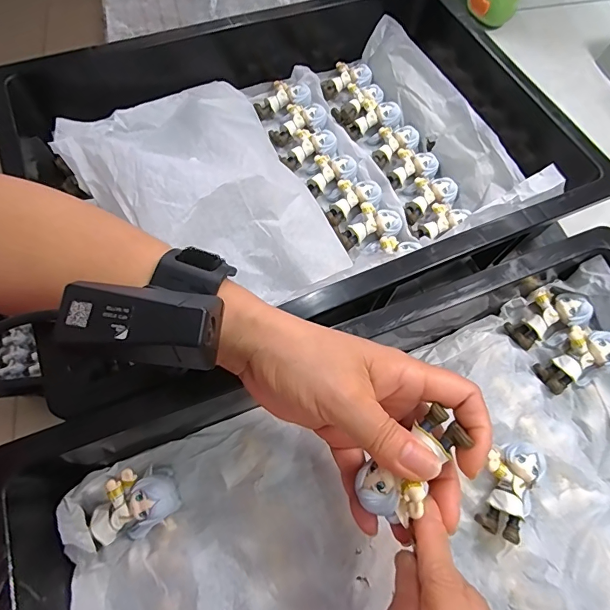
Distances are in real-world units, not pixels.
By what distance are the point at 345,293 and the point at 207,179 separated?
131 mm

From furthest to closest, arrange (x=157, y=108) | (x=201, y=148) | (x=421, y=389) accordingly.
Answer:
1. (x=157, y=108)
2. (x=201, y=148)
3. (x=421, y=389)

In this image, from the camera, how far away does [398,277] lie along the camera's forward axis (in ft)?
0.932

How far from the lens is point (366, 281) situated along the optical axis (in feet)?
0.919

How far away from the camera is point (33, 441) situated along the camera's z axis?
9.24 inches

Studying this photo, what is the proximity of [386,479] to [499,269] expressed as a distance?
0.549 feet

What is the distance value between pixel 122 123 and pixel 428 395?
37.8cm

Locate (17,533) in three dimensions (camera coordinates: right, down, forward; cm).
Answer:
(-16.9, 13.4, 25.6)

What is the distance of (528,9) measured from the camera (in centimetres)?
59.0

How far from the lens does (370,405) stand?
0.196 meters

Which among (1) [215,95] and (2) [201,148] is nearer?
(2) [201,148]

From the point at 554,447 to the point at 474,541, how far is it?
89mm

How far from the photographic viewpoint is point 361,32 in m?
0.453

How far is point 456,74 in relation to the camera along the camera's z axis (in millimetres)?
473

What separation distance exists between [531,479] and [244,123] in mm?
369

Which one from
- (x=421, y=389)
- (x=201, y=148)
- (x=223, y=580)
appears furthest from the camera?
(x=201, y=148)

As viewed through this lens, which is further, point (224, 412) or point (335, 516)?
point (224, 412)

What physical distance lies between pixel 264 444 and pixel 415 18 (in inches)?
18.81

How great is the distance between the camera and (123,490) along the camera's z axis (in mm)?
264

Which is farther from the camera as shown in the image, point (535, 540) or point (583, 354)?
point (583, 354)

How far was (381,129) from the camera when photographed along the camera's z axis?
42.7 centimetres

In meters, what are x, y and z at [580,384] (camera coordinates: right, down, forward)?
(0.214, 0.061, 0.328)

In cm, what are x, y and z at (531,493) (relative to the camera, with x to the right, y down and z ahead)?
(15.7, 12.9, 29.5)
